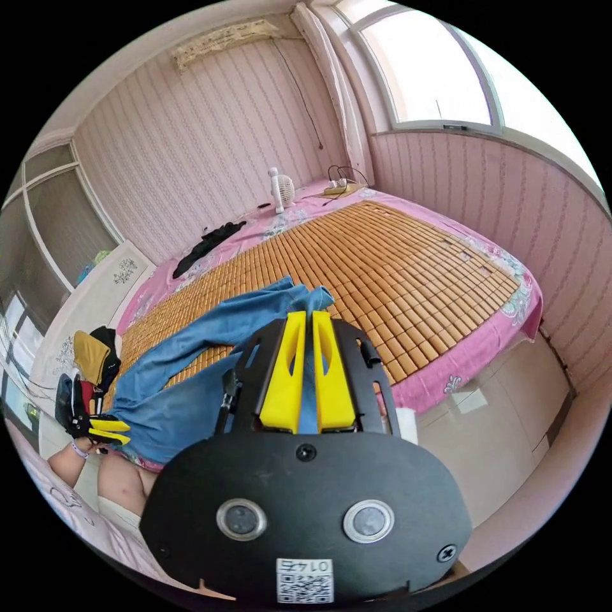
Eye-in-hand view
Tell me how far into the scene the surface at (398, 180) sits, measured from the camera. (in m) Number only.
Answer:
1.354
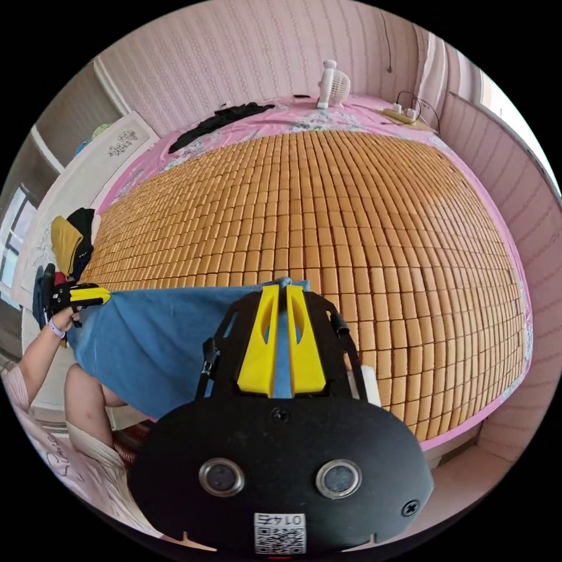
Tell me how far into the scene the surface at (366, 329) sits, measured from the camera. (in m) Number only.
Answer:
0.224
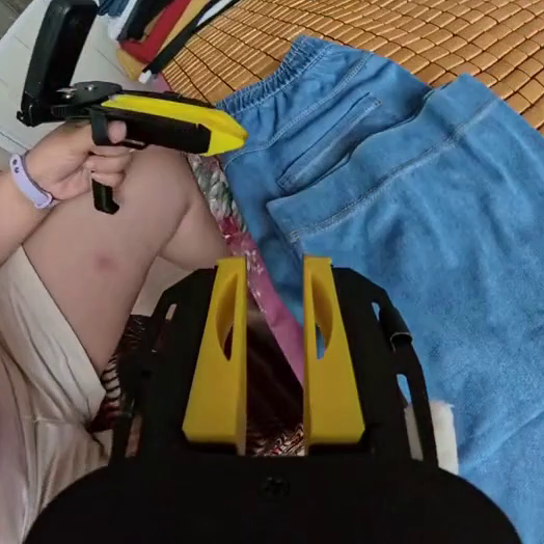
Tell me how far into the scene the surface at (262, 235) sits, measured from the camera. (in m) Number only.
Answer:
0.296
